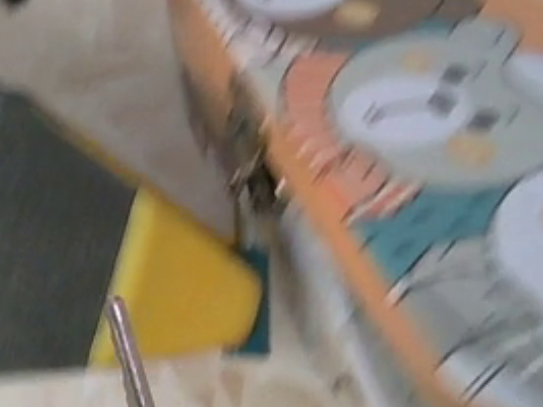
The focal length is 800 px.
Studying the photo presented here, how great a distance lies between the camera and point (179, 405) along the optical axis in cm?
25.4

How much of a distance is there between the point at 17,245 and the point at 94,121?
0.209m

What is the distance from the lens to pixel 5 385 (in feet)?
0.928

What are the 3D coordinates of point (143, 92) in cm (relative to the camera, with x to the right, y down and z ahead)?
(-5.6, -4.8, 34.4)

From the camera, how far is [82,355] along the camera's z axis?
147 millimetres

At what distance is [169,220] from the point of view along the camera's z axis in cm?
15.0

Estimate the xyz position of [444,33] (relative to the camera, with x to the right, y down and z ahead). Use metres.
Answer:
(0.034, -0.034, 0.165)

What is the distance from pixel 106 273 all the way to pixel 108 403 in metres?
0.131

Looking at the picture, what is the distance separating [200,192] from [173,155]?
2.4cm

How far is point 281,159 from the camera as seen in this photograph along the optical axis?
15.7cm

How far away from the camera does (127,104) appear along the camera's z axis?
344 mm

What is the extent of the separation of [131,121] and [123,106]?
0.011 m

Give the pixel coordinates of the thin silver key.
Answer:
[139, 389]

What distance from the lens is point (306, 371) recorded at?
246 millimetres

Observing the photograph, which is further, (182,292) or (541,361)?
(182,292)

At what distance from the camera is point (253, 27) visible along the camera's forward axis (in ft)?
0.569

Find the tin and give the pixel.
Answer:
(529, 125)

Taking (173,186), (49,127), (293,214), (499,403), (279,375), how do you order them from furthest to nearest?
(173,186) > (279,375) > (293,214) > (49,127) > (499,403)

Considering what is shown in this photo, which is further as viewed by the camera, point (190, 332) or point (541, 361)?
point (190, 332)
